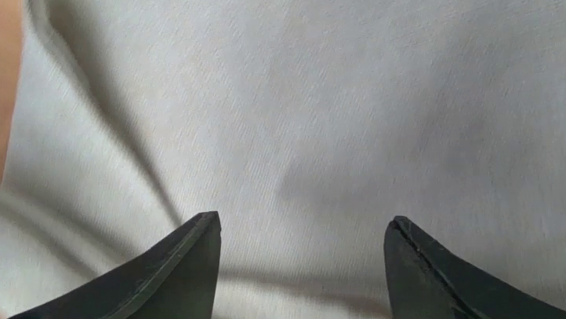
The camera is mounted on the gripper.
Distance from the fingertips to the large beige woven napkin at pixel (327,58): 2.2 in.
